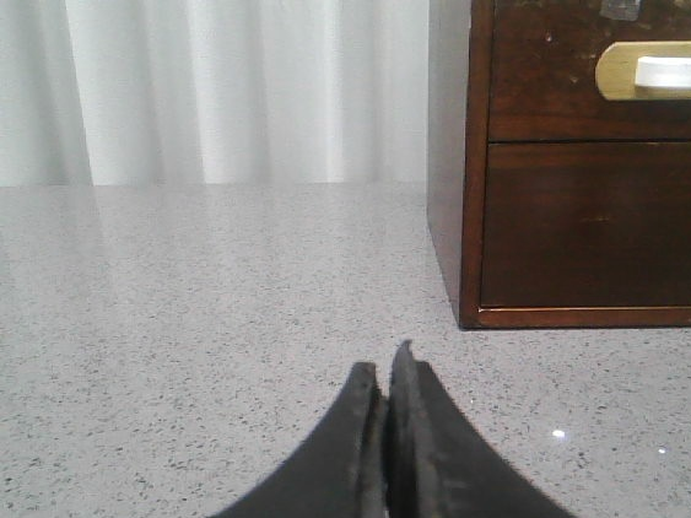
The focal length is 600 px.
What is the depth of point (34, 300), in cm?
42.9
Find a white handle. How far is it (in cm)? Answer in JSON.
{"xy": [656, 73], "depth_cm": 30.1}
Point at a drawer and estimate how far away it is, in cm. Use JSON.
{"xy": [620, 224], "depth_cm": 35.0}
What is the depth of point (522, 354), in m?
0.343
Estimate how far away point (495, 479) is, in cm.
7.1
